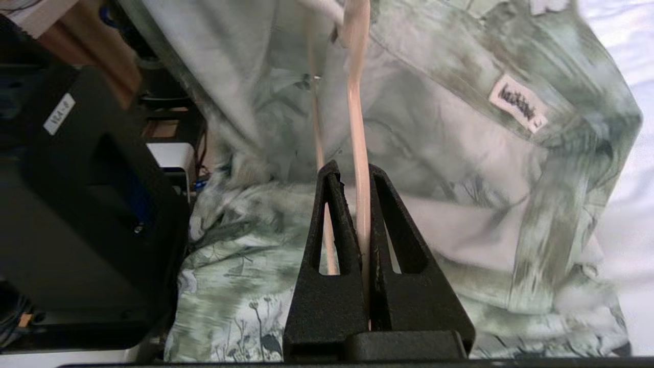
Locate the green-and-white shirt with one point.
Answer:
(460, 168)

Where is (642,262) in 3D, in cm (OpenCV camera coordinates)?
(21.5, 5.3, 21.9)

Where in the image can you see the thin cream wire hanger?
(355, 122)

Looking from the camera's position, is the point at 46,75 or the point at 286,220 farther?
the point at 286,220

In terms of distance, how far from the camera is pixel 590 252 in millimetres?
229

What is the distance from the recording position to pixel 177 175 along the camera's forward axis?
50.5cm

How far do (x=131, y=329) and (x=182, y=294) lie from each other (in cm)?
7.3

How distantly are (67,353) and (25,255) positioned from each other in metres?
0.128

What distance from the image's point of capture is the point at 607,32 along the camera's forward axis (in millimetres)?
352

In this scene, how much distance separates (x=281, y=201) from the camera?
14.34 inches

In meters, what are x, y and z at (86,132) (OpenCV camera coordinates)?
(-0.210, -0.046, 0.285)

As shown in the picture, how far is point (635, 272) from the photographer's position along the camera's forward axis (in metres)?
0.216

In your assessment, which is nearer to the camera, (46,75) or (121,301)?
(46,75)

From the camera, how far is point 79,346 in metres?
0.348

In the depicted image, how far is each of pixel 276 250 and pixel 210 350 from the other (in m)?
0.109

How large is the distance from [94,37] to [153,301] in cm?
117.0

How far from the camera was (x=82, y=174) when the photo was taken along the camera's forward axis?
27.8cm

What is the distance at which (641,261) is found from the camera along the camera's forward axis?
0.719ft
